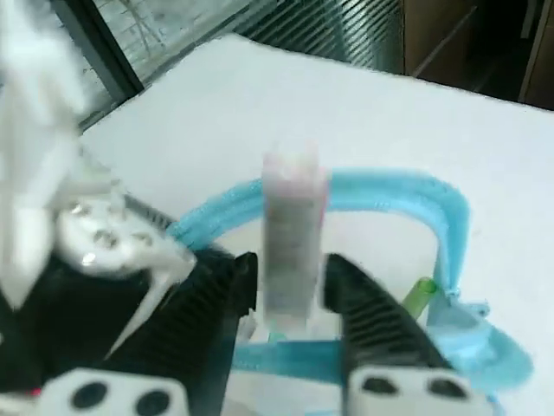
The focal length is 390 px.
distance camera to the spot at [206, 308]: 10.6 centimetres
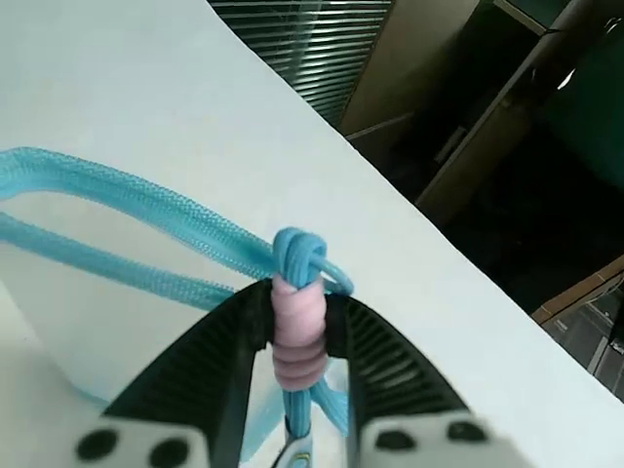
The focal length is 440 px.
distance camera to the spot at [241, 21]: 83.2 centimetres
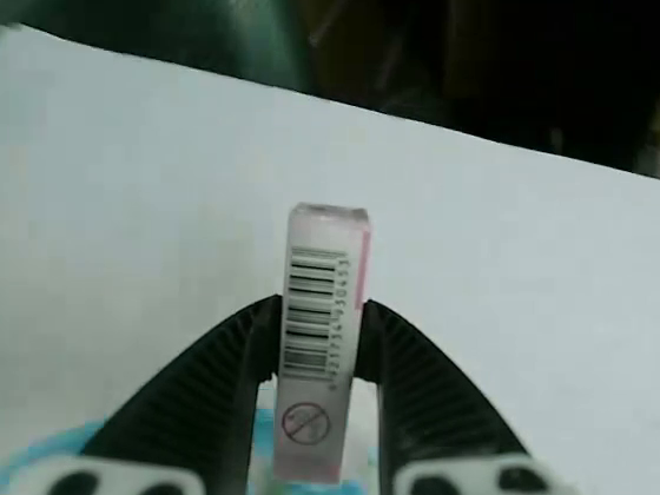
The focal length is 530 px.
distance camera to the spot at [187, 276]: 41.0 centimetres
